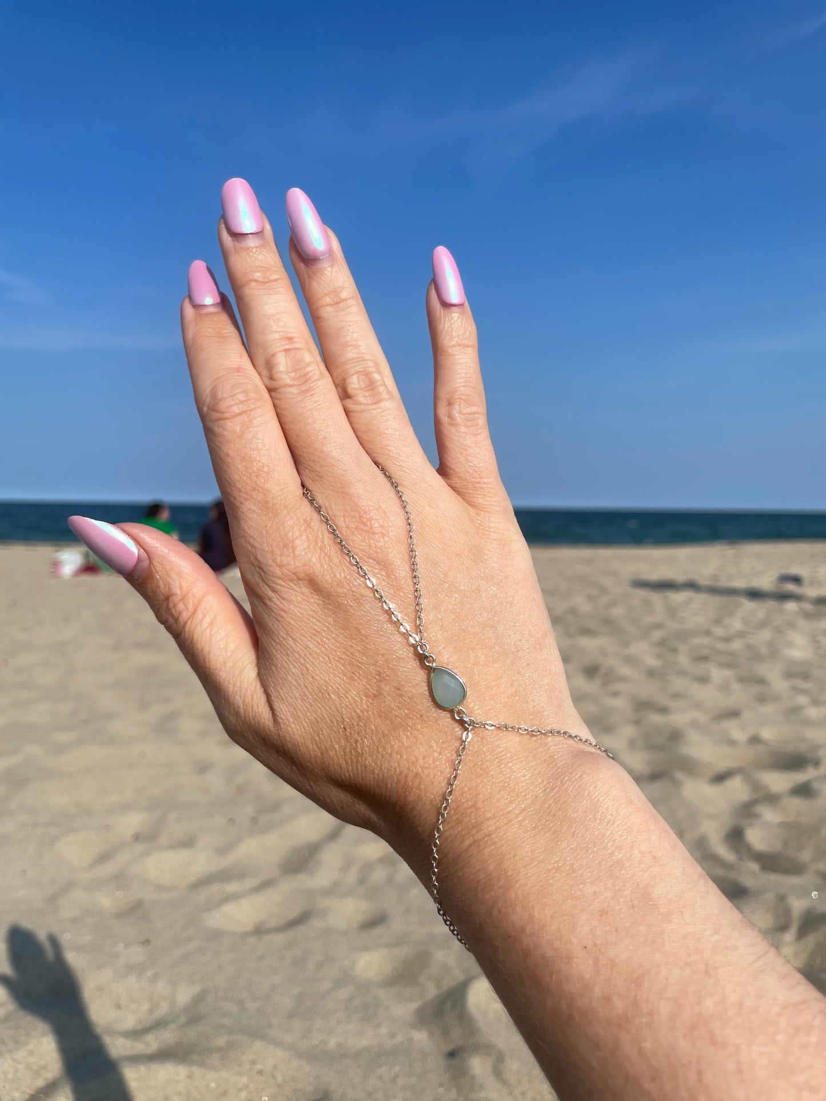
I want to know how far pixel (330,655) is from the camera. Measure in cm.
24.9
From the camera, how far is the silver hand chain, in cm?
24.0
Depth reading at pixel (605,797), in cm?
20.8
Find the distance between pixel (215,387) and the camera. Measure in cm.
27.8
